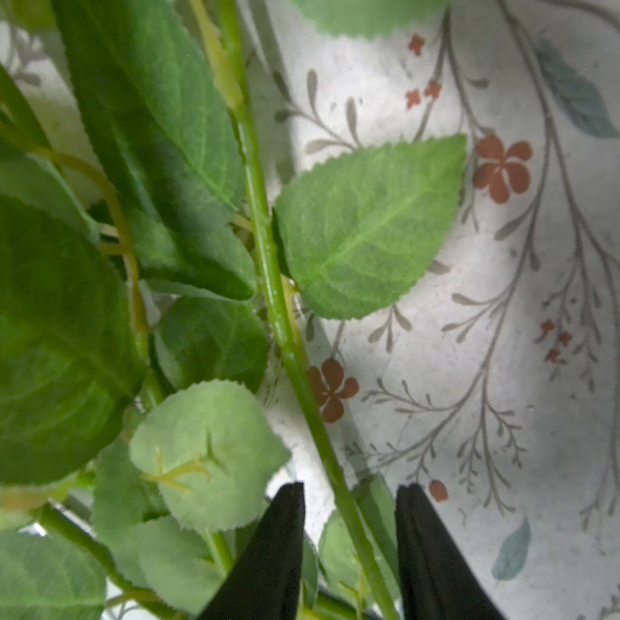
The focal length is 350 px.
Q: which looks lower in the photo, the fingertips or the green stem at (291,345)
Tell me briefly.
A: In the photo, the fingertips appear lower than the green stem at (291,345).
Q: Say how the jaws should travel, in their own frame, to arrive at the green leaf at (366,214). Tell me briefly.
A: Shift 0.002 m left, 0.070 m up and 0.014 m forward.
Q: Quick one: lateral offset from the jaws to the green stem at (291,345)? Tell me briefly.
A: 0.021 m left, more or less.
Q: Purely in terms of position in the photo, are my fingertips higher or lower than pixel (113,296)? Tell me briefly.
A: The fingertips are lower in the photo.
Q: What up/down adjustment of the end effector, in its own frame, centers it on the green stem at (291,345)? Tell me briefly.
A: I'd say 0.038 m up.
